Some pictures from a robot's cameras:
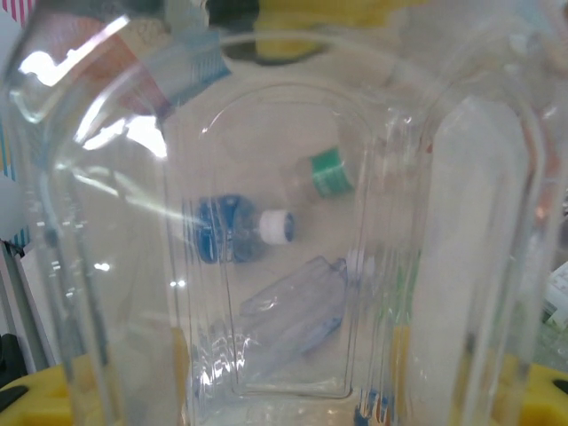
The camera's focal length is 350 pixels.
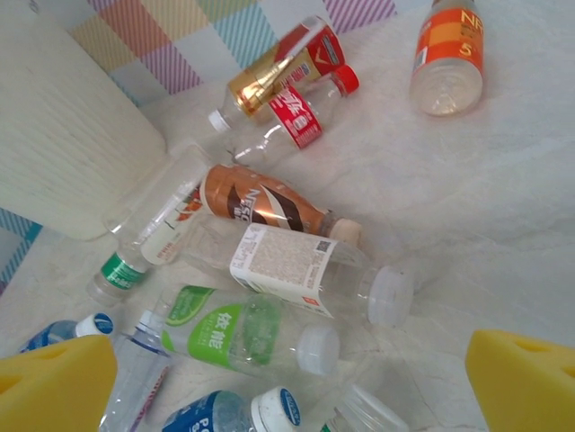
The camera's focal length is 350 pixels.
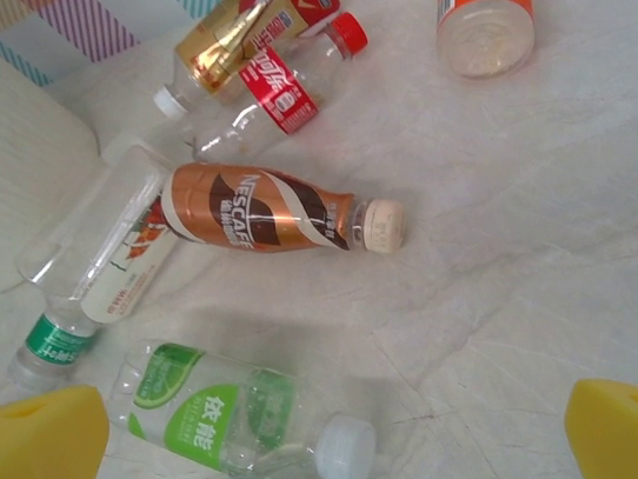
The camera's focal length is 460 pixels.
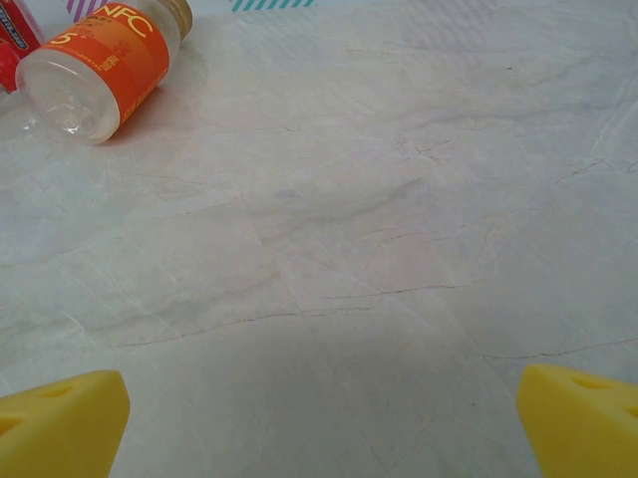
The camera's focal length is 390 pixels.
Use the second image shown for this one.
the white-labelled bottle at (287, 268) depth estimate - 24.2cm.
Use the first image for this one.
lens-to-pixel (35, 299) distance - 44.6cm.
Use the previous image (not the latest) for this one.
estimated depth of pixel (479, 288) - 26.0cm.
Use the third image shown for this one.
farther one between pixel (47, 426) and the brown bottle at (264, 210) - The brown bottle at (264, 210).
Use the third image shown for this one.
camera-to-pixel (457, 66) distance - 30.2cm.
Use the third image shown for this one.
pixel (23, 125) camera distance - 42.2cm.
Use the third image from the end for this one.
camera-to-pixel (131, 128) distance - 49.3cm.
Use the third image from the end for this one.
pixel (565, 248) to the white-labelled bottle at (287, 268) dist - 18.4cm.
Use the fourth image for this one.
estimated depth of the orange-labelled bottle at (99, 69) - 22.1cm.
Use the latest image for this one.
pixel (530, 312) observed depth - 16.4cm.
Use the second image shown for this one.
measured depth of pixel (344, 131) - 38.9cm.
